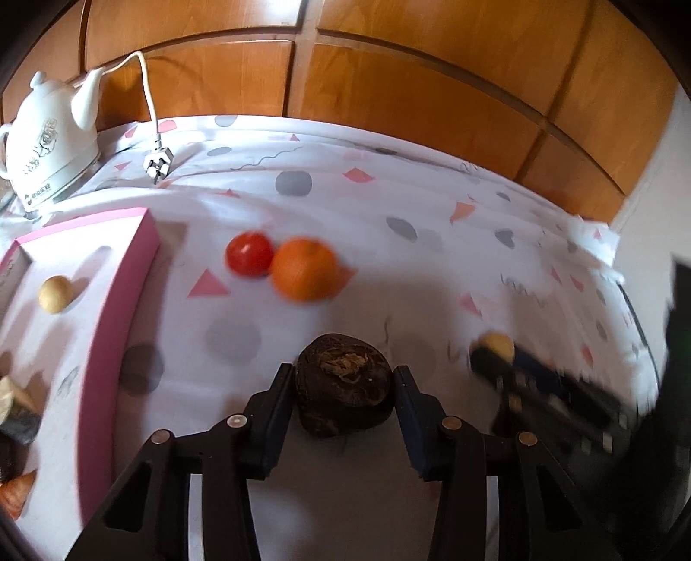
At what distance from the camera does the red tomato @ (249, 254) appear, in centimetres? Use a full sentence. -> The red tomato @ (249, 254) sits 14.6 centimetres from the camera.
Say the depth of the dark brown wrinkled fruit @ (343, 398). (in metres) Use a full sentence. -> The depth of the dark brown wrinkled fruit @ (343, 398) is 0.098 metres.
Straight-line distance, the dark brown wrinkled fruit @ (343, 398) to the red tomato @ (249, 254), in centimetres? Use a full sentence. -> The estimated distance from the red tomato @ (249, 254) to the dark brown wrinkled fruit @ (343, 398) is 9.7 centimetres.
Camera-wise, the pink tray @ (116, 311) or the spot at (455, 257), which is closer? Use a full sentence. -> Between the spot at (455, 257) and the pink tray @ (116, 311), the nearer to the camera turns out to be the pink tray @ (116, 311).
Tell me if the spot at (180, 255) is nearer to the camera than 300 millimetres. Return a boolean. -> True
